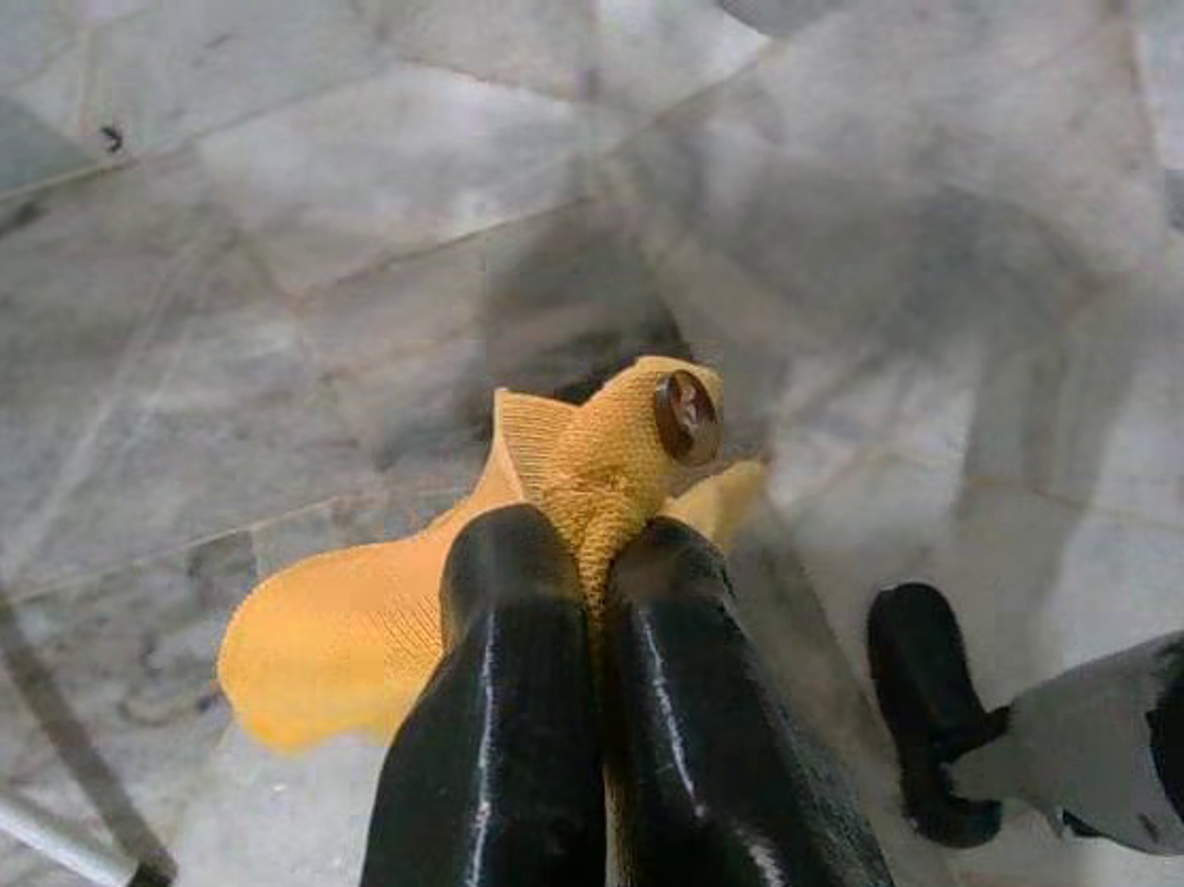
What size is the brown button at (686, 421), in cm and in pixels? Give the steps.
Real span ≈ 1.1 cm
Opposite edges: (674, 373), (698, 465)
Span in pixels = √((698 − 674)² + (465 − 373)²) = 95 px
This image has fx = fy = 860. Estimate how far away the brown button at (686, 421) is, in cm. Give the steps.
Depth = focal length × real span / span in pixels = 860 × 1.1 / 95 = 10.0 cm
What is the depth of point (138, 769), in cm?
64.0
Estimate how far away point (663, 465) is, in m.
0.093
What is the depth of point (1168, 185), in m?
0.695
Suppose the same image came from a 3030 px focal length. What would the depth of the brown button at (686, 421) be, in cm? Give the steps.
Depth = focal length × real span / span in pixels = 3030 × 1.1 / 95 = 35.1 cm
